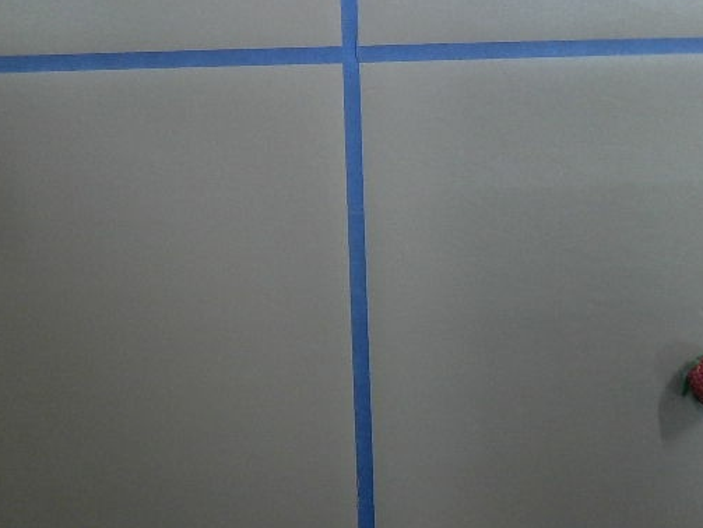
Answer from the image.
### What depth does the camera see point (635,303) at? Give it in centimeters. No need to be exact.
Its depth is about 39 cm.

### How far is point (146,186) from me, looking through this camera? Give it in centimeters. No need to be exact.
The depth is 37 cm.

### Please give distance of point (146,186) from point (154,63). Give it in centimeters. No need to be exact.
Somewhere around 7 cm.

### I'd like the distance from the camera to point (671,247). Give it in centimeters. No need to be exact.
It's about 39 cm away.

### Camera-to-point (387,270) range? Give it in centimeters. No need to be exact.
I'd say 38 cm.

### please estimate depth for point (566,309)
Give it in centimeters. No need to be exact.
Point (566,309) sits about 39 cm away.

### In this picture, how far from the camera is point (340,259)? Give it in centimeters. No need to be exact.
38 cm, roughly.

